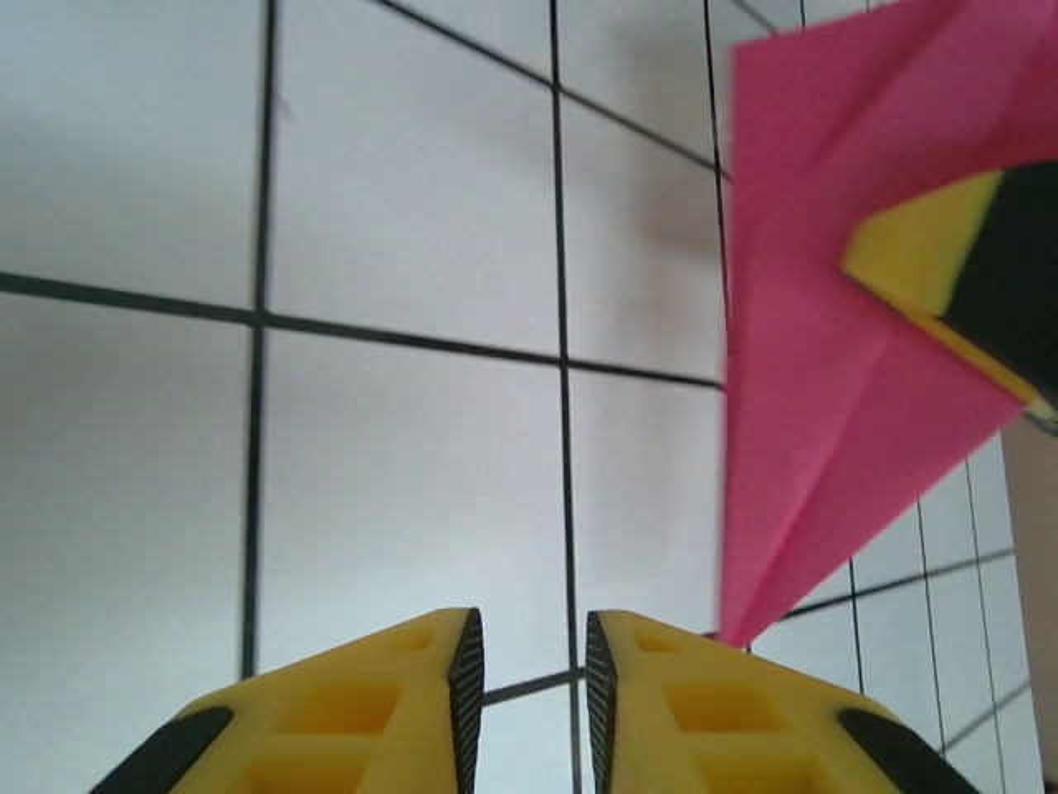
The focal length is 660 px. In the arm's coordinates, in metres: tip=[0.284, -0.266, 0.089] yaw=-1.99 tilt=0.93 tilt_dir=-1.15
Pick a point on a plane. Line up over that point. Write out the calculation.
Plane: pixel (825, 331)
Spot straight below the gripper: (302, 590)
Error right in the picture ≈ 0.109 m
Error up in the picture ≈ 0.067 m
Picture right, in the arm's axes = (cos(yaw), sin(yaw)) = (cos(-1.99), sin(-1.99)) = (-0.407, -0.913)
Picture up, in the arm's axes = (-sin(yaw), cos(yaw)) = (0.913, -0.407)
Move = error right × picture right + error up × picture up = 0.109 × (-0.407, -0.913) + 0.067 × (0.913, -0.407) = (0.017, -0.127) m
Goal = tip + move = (0.284, -0.266) + (0.017, -0.127) = (0.301, -0.393) m
Distance to move = √(0.017² + (-0.127)²) = 0.128 m
Lined up to begin with (within 0.02 m)? 0.128 ≥ 0.02, so no
